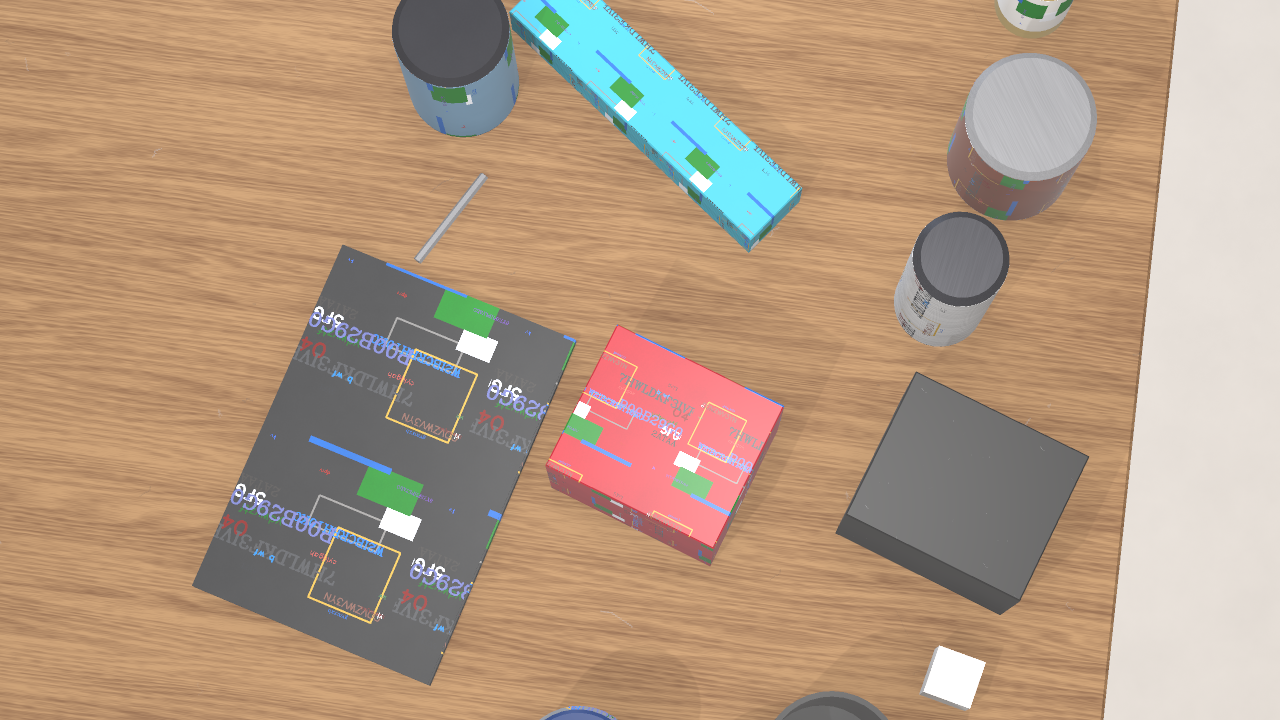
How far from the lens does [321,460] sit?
1.672 metres

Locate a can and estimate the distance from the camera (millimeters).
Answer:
(1021,136), 1600 millimeters

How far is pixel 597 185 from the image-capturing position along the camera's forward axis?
1.709 metres

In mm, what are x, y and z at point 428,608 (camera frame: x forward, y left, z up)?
(1657, 122, -144)

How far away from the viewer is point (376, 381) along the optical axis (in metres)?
1.680

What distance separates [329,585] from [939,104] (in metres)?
0.461

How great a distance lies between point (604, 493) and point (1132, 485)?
1145 millimetres

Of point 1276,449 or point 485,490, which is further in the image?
point 1276,449

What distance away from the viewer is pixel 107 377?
5.548 feet

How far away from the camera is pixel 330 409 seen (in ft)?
5.502

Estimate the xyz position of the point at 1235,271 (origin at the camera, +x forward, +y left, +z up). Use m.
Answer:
(2.656, -0.552, 0.082)

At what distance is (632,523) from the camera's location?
1.650 metres

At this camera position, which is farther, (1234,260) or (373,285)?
(1234,260)

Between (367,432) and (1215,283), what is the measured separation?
3.954 feet

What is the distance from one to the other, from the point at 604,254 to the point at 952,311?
0.232 meters

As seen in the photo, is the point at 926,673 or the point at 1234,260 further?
the point at 1234,260

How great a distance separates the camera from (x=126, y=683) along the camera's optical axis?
1660mm

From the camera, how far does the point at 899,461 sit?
1.586 metres
